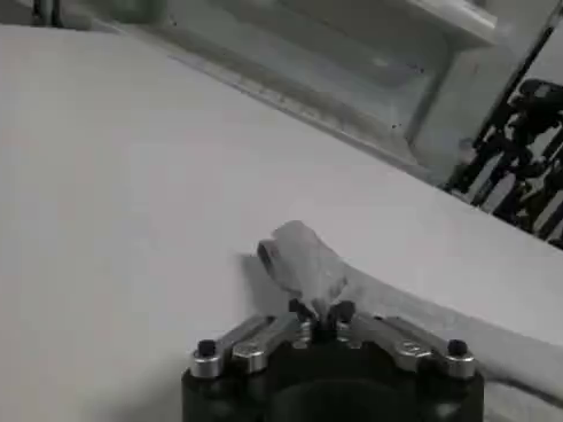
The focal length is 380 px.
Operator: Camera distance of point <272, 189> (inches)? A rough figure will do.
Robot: The depth is 13 inches.
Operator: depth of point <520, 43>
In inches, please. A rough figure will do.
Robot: 32 inches, roughly.
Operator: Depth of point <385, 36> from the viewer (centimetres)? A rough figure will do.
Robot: Roughly 119 centimetres.
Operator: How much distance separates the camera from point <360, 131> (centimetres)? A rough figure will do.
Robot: About 106 centimetres from the camera.
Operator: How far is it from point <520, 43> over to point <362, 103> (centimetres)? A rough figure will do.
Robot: approx 53 centimetres
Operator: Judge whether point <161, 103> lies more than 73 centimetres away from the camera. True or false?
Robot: false
